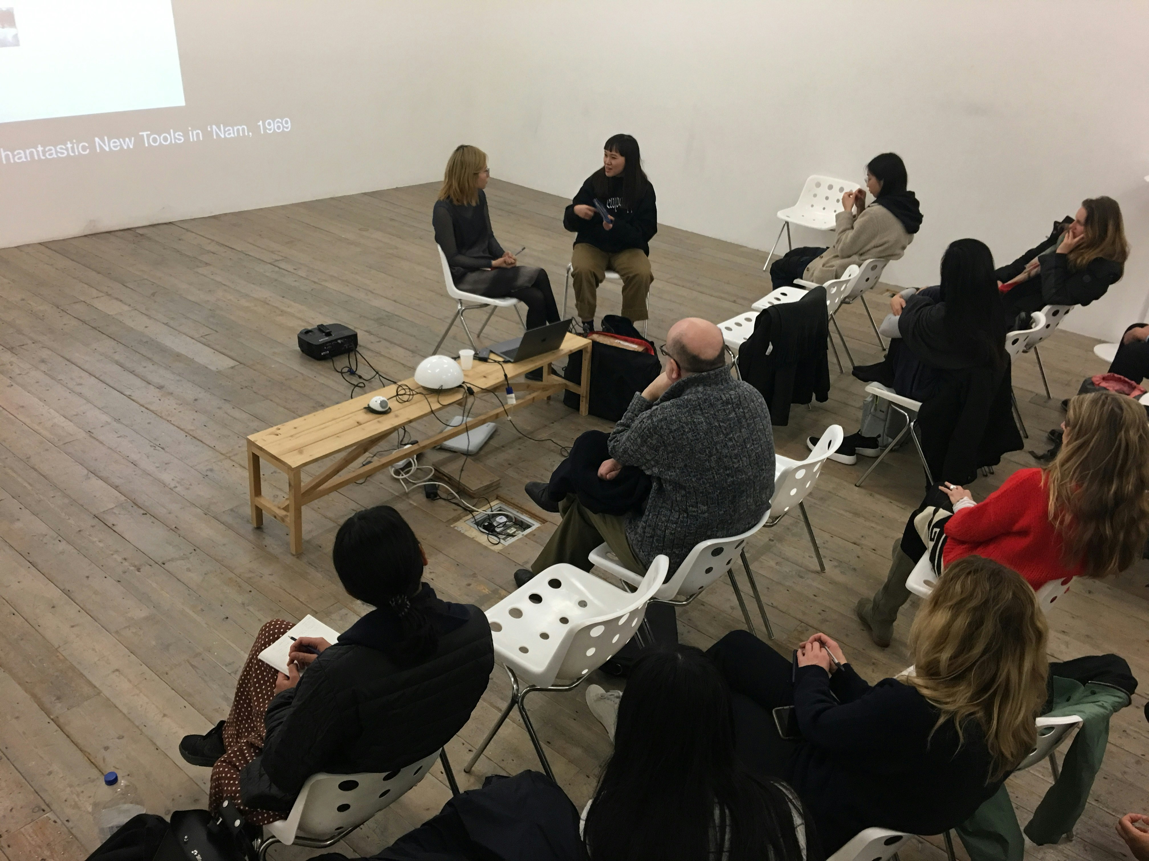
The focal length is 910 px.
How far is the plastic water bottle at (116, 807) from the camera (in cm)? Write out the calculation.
Opposite edges: (93, 819), (136, 788)
Actual size ≈ 14.2 cm
Size in pixels = √((136 − 93)² + (819 − 788)²) = 53 px
Distance from the camera = focal length × actual size ÷ size in pixels = 910 × 14.2 ÷ 53 = 243.8 cm
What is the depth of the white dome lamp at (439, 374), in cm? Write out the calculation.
Opposite edges: (414, 374), (463, 374)
Actual size ≈ 21.1 cm
Size in pixels = 463 − 414 = 49 px
Distance from the camera = focal length × actual size ÷ size in pixels = 910 × 21.1 ÷ 49 = 391.9 cm
